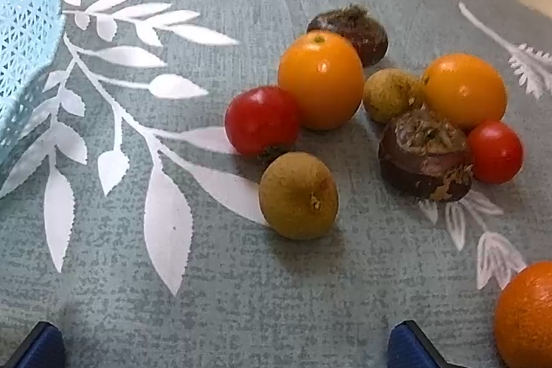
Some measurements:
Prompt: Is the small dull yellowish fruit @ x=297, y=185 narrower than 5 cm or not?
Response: yes

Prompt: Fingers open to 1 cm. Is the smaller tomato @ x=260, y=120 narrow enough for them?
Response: no

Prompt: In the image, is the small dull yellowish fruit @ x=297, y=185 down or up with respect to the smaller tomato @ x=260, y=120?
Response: down

